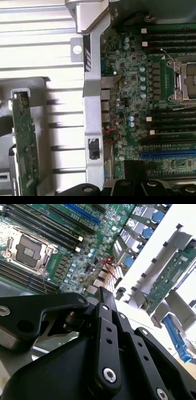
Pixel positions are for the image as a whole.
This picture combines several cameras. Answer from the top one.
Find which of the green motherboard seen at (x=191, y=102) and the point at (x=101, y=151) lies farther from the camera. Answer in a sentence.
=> Of the green motherboard seen at (x=191, y=102) and the point at (x=101, y=151), the more distant from the viewpoint is the green motherboard seen at (x=191, y=102).
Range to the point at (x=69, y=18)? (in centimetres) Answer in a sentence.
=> Seen from the camera, the point at (x=69, y=18) lies at a depth of 38.0 cm.
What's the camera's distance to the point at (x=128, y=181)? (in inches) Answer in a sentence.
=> The point at (x=128, y=181) has a depth from the camera of 4.7 in.
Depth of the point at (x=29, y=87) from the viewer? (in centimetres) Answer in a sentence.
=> The camera sees the point at (x=29, y=87) at a depth of 38.3 cm.
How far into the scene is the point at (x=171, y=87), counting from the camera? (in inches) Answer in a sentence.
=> Looking through the camera, the point at (x=171, y=87) is about 13.7 in away.
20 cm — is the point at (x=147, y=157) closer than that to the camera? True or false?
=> false
